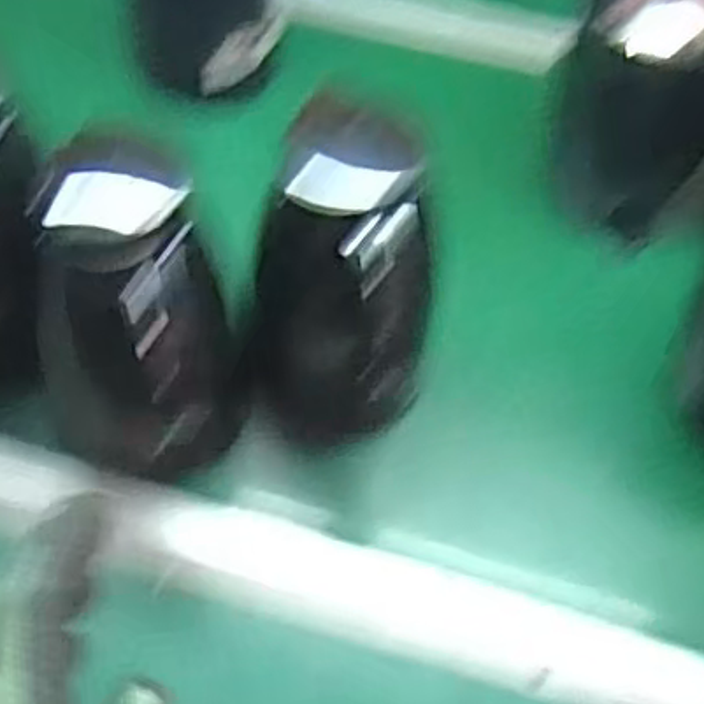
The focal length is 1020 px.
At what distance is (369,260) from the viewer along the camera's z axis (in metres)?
0.55

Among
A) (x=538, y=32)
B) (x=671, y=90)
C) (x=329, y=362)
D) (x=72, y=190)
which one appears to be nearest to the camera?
(x=72, y=190)

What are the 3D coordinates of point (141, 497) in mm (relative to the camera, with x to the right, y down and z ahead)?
(-142, 98, 674)

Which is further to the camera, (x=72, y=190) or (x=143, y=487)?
(x=143, y=487)

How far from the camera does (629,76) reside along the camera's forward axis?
73.8 centimetres

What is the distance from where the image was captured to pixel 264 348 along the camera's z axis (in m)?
0.68

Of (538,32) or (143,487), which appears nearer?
(143,487)

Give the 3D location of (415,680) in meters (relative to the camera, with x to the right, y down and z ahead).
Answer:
(0.038, 0.199, 0.613)

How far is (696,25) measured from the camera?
0.72 meters

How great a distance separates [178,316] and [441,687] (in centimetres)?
27.8

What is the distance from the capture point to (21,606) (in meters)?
0.33

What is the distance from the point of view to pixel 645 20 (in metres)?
0.72

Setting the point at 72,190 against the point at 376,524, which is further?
the point at 376,524

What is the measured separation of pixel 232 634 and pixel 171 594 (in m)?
0.05

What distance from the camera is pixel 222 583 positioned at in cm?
62.8

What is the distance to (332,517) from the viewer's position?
0.74 metres

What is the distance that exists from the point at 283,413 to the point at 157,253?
219 mm

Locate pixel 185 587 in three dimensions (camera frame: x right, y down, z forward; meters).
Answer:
(-0.105, 0.149, 0.631)

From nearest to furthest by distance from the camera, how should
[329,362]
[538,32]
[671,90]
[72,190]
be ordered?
[72,190] → [329,362] → [671,90] → [538,32]

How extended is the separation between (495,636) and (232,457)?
21.5 centimetres

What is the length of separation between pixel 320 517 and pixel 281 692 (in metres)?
0.16

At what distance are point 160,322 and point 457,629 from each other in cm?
26.9

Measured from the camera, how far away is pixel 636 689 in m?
0.60
